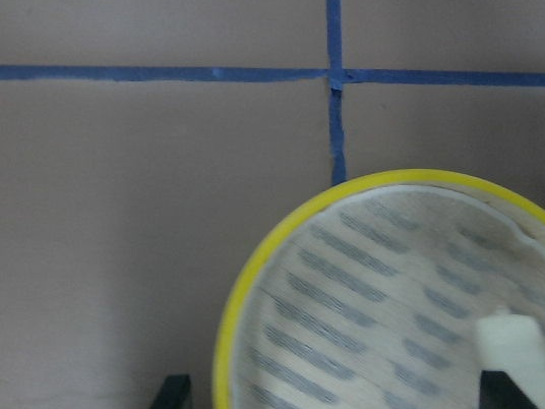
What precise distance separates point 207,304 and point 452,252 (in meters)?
0.149

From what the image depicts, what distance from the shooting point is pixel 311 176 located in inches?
12.10

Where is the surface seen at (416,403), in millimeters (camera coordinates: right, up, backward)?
(79, -109, -252)

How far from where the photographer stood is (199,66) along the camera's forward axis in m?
0.316

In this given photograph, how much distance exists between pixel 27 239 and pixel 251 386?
0.164 meters

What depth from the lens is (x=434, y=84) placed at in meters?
0.321

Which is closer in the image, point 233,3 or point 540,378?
point 540,378

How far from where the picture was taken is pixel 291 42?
0.322m

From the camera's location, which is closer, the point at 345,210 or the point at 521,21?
the point at 345,210

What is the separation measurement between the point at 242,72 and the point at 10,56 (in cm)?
14.8

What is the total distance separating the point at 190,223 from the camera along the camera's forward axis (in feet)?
0.985

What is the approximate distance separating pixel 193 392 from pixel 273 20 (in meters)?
0.245

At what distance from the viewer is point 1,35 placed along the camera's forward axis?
0.314 meters

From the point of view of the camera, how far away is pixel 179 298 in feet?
0.960

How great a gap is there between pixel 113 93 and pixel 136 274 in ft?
0.385

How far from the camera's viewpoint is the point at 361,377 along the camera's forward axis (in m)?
0.257

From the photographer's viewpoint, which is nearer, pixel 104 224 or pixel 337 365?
pixel 337 365

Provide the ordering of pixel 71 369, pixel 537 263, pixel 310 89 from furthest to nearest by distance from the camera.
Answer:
pixel 310 89, pixel 71 369, pixel 537 263

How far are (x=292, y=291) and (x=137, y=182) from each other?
0.123 meters

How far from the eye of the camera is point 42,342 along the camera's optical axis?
0.939 ft

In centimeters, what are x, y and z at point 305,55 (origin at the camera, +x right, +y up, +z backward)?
(2.2, 10.1, -32.1)

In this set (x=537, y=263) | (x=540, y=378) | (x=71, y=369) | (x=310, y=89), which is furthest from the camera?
(x=310, y=89)

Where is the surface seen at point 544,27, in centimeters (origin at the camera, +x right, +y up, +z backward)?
(19.5, 12.7, -33.1)
